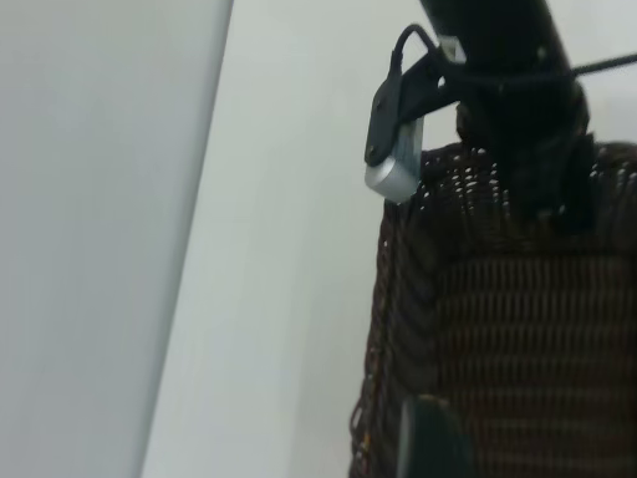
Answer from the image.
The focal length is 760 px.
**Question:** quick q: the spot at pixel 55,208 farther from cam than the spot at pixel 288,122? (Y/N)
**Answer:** N

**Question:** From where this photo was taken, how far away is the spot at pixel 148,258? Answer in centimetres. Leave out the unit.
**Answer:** 69.8

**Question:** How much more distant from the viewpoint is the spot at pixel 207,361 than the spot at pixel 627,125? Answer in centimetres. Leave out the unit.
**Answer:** 14.8

